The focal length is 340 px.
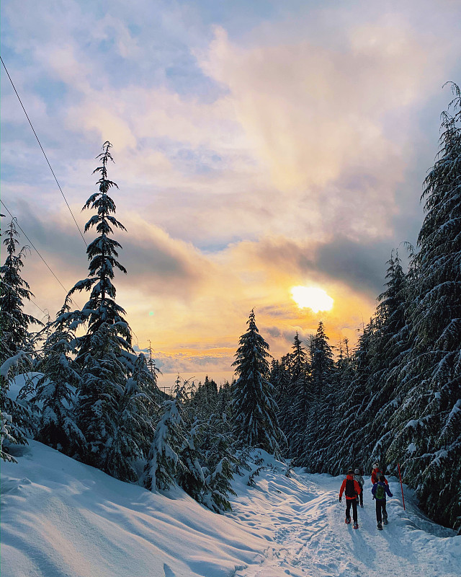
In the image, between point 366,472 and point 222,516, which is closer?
point 222,516

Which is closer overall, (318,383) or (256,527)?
(256,527)

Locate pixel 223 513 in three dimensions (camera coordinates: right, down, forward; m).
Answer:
(-0.23, 7.64, 11.54)

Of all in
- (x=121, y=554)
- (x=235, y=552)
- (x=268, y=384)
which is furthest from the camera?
(x=268, y=384)

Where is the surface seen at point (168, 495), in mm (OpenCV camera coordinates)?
(-1778, 5911, 9672)

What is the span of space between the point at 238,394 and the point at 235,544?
1791 centimetres

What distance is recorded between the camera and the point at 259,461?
68.3ft

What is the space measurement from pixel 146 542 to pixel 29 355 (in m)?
5.12

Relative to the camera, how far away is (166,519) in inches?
311

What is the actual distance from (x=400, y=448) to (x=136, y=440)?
353 inches

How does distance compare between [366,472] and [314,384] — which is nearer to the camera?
[366,472]

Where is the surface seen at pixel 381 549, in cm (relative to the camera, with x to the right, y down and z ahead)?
(391, 675, 879)

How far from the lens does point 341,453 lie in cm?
2547

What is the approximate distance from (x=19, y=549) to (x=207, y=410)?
19602 millimetres

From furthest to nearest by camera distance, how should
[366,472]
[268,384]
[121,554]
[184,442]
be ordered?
[268,384] → [366,472] → [184,442] → [121,554]

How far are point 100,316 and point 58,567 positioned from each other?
826 cm

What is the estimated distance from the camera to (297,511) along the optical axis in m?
14.8

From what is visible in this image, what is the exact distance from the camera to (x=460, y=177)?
11.6 metres

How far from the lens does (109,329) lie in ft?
34.6

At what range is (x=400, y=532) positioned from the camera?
9633 millimetres

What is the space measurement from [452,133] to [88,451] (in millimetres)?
16065

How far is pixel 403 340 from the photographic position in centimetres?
1934

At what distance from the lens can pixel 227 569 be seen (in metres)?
6.54
